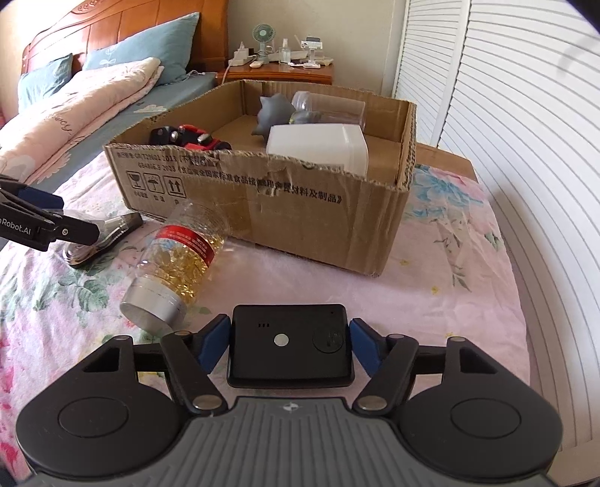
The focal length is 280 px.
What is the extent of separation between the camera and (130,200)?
23.6 cm

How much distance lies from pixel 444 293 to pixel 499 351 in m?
0.063

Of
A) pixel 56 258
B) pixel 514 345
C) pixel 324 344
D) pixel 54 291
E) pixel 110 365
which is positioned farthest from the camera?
pixel 56 258

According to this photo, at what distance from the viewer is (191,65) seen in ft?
3.374

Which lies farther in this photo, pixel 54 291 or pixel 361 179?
pixel 54 291

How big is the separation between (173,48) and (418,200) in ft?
3.925

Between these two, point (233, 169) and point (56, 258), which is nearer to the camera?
point (233, 169)

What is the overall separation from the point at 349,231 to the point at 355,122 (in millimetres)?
199

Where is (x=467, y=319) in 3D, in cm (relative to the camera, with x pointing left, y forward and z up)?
(-12.8, 16.9, -4.5)

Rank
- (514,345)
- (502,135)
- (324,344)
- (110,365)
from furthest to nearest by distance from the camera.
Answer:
(502,135)
(514,345)
(324,344)
(110,365)

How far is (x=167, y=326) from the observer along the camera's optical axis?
5.58 inches

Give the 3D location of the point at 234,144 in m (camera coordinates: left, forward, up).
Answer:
(0.067, 0.314, 0.135)

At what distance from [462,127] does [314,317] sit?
61.9 cm

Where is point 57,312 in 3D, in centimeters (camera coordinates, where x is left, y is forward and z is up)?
(19.1, 16.7, -4.6)

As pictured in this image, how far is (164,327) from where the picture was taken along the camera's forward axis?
14.3 centimetres

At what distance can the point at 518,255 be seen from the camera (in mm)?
323

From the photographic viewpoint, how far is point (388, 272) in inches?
7.93

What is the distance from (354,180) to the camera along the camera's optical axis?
14.2 cm

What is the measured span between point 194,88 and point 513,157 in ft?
3.360

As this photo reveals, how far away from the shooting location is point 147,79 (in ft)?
2.690

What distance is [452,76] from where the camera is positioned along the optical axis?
50.7cm

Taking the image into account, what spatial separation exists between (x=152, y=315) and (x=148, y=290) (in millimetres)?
15

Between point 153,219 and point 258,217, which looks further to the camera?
point 153,219
